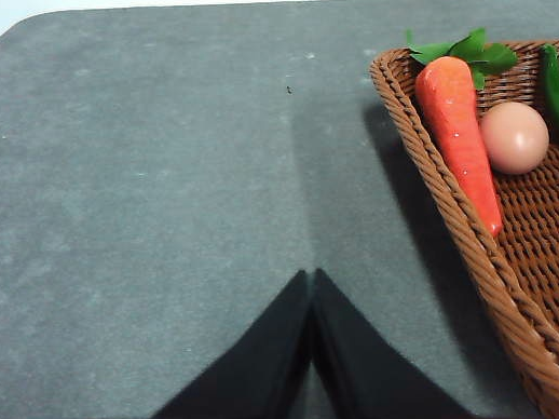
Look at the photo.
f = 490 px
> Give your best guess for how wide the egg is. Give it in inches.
1.7 in
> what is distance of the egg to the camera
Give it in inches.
12.6 in
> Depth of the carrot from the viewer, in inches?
13.1 in
